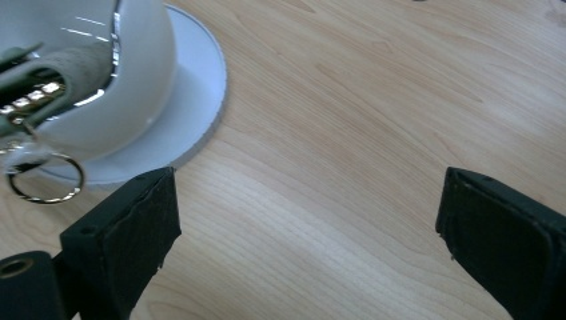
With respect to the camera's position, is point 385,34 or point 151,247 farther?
point 385,34

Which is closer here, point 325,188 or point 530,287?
point 530,287

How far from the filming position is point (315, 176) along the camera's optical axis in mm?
221

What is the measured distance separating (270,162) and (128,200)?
15.6cm

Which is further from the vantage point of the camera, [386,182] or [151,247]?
[386,182]

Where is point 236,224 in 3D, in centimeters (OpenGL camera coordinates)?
(-3.2, -4.6, -20.3)

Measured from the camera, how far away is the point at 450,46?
0.28 m

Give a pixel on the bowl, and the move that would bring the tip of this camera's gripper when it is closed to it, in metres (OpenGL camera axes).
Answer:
[148, 67], offset (-0.078, 0.054, -0.037)

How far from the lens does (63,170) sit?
0.634ft

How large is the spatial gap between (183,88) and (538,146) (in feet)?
0.98

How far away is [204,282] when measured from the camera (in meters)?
0.19

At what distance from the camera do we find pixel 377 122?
24.3cm

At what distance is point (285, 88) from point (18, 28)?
0.624 ft

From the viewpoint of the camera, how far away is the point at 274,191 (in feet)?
0.70

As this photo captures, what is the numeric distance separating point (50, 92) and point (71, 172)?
89 mm

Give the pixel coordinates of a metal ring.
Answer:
[46,176]

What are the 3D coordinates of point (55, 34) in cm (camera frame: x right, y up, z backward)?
(-15.9, 8.8, -20.1)

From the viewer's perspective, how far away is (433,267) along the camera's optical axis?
203 millimetres

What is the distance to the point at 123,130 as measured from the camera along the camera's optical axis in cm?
15.5
